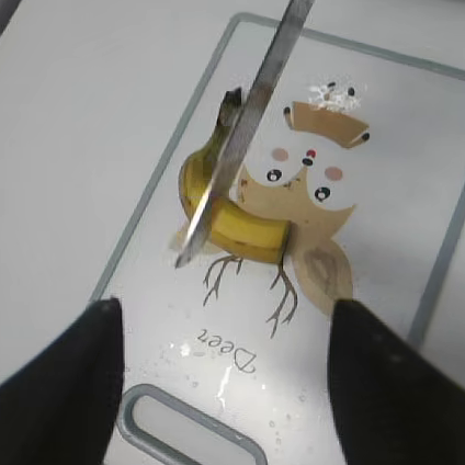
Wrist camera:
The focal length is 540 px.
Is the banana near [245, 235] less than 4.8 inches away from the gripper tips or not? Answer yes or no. No.
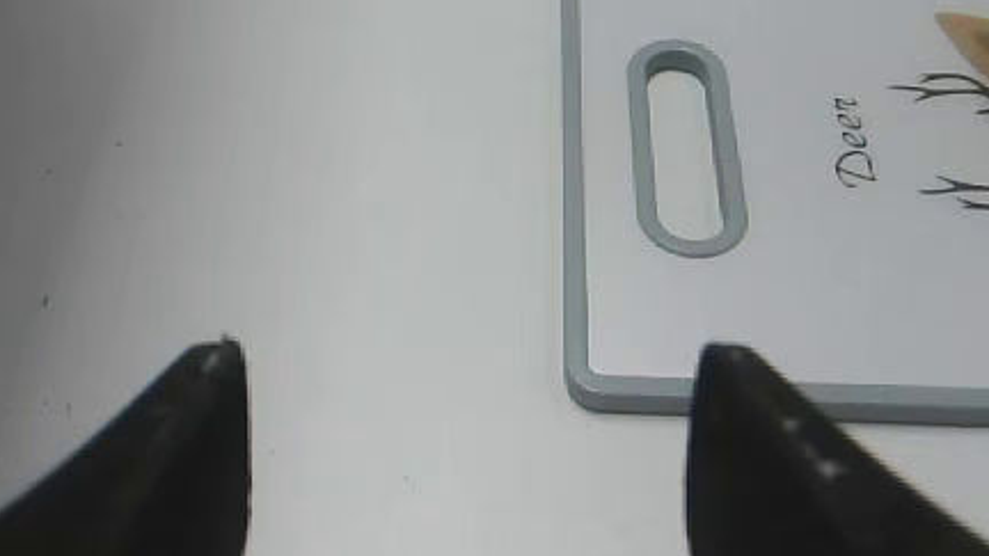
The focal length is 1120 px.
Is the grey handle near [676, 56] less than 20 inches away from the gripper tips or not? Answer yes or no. Yes.
